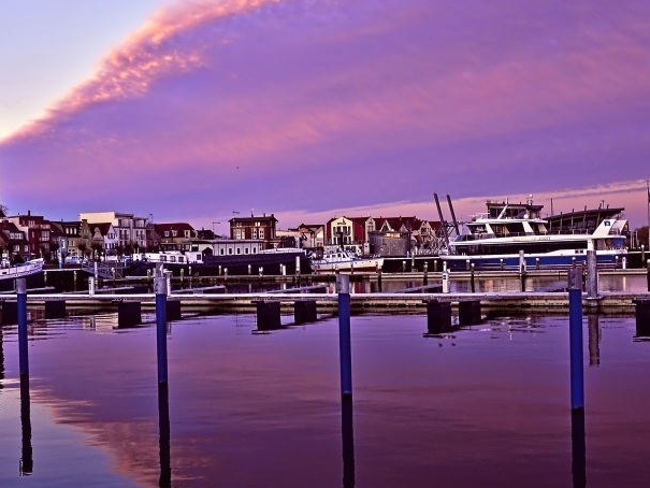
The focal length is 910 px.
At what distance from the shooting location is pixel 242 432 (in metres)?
15.6

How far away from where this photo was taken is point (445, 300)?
1528 inches

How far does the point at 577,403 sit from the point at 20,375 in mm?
13403

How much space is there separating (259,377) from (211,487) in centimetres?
1052

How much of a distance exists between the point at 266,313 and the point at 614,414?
830 inches

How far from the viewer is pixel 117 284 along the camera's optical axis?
243 feet

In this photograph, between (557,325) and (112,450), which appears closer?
(112,450)

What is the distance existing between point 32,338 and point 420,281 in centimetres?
3909

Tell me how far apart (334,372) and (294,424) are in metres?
6.94

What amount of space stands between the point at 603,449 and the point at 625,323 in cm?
2243

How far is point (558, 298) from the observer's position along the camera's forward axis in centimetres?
3951

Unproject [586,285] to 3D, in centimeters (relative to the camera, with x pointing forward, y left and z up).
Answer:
(4126, -1176, -188)

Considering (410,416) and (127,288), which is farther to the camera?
(127,288)

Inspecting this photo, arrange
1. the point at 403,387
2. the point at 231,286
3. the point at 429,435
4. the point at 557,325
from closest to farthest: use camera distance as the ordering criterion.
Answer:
the point at 429,435 < the point at 403,387 < the point at 557,325 < the point at 231,286

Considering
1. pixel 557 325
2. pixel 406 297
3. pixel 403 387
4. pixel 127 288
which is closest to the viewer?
pixel 403 387

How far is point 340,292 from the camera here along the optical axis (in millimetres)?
18559

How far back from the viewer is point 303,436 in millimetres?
15086

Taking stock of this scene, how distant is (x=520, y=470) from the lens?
1260 cm

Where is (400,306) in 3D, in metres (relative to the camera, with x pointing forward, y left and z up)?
(42.69, -3.52, -2.95)

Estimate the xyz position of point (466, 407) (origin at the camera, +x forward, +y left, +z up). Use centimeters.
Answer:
(1754, -273, -316)

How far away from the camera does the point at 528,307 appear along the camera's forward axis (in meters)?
40.6

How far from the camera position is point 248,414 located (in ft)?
57.0

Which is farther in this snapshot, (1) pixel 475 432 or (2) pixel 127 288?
(2) pixel 127 288
